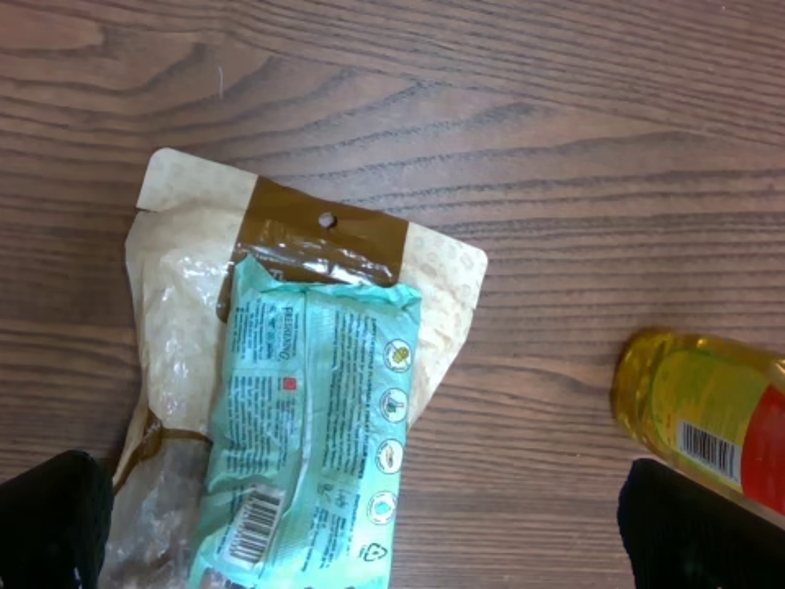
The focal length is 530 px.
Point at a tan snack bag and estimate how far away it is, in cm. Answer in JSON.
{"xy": [219, 215], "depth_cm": 21.4}
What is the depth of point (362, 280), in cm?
22.4
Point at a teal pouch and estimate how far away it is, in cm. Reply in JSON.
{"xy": [311, 406], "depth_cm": 20.0}
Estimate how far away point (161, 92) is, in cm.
21.8
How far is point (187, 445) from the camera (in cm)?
20.3
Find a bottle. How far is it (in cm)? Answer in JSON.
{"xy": [766, 434], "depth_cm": 19.8}
